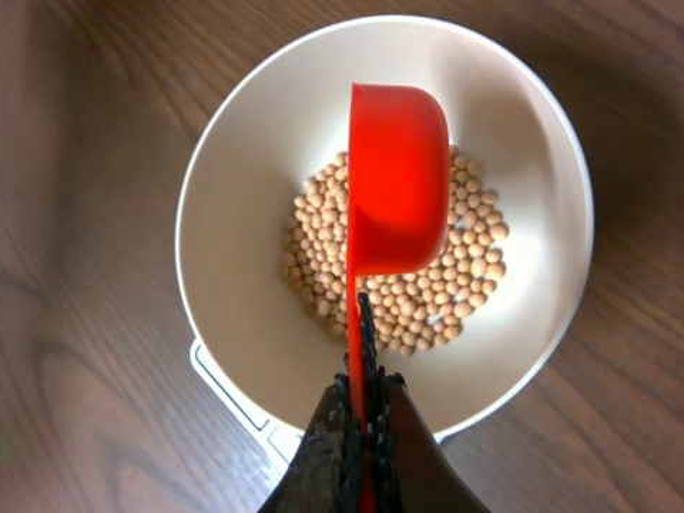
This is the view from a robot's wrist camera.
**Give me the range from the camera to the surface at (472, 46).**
17cm

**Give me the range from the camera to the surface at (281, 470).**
29cm

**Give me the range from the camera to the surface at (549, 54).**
25cm

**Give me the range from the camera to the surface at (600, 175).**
24cm

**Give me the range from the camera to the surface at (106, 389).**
35cm

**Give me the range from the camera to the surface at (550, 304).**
16cm

